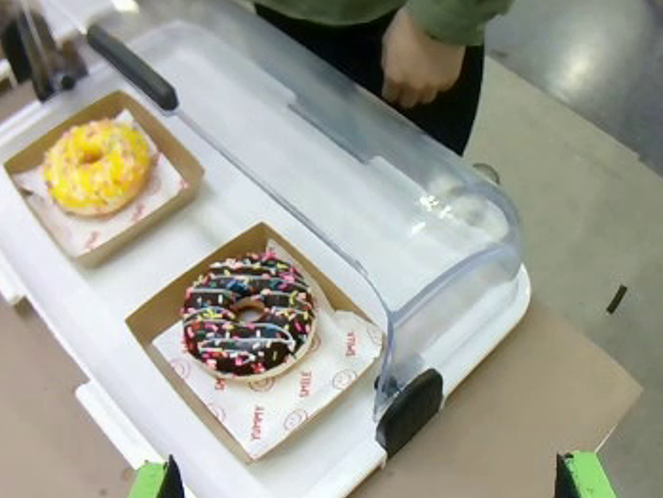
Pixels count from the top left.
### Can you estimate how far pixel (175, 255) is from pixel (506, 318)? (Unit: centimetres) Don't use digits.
Twenty-six centimetres

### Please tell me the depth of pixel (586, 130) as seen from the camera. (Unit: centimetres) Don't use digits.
One hundred eighty-two centimetres

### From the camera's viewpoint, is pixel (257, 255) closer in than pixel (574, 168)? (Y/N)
Y

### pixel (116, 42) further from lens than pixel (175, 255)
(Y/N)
N

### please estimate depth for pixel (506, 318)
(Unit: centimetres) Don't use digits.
Forty-eight centimetres

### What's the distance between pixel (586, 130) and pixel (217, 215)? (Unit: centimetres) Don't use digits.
One hundred fifty-two centimetres

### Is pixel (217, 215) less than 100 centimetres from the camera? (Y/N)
Y

